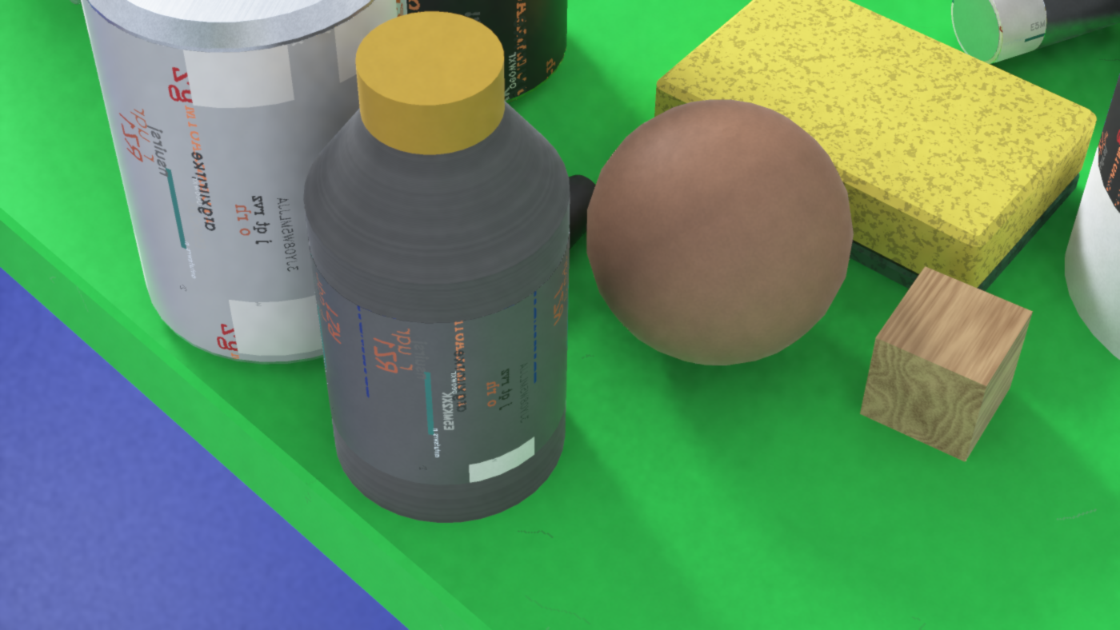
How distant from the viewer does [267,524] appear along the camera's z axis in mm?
1396

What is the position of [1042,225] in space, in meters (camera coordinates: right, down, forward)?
(0.134, -0.025, 0.499)

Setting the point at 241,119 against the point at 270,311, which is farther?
the point at 270,311

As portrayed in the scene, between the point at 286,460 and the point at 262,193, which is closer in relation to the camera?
the point at 262,193

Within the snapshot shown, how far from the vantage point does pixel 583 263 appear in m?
0.49

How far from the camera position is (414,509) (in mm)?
426

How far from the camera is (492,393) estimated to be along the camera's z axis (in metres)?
0.40

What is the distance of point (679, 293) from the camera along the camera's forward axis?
42.3 centimetres

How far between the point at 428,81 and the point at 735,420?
13.9 cm

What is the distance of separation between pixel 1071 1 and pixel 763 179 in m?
0.17

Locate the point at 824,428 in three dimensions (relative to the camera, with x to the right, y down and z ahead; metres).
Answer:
(0.067, 0.029, 0.450)

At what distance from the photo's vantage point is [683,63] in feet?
1.65

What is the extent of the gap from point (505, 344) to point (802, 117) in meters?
0.14

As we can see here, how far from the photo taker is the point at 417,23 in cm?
36.9

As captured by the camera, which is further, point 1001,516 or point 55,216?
point 55,216

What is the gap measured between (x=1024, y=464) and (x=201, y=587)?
1005 mm

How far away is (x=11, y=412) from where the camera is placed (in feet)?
4.82
